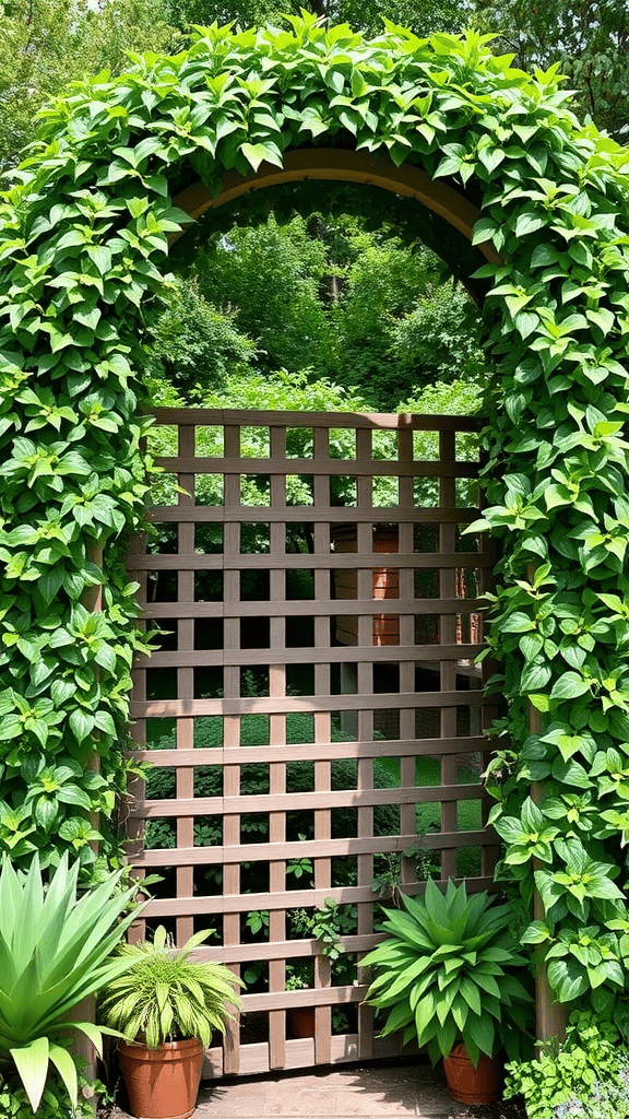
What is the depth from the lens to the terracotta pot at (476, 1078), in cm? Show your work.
Edges: (462, 1045), (462, 1103)
Physical span parallel to the image plane ≈ 18.4 cm
Span in the image = 1103 − 1045 = 58 px
Focal length ≈ 840 px
Distance from the camera = focal length × physical span / span in the image = 840 × 18.4 / 58 = 266.5 cm
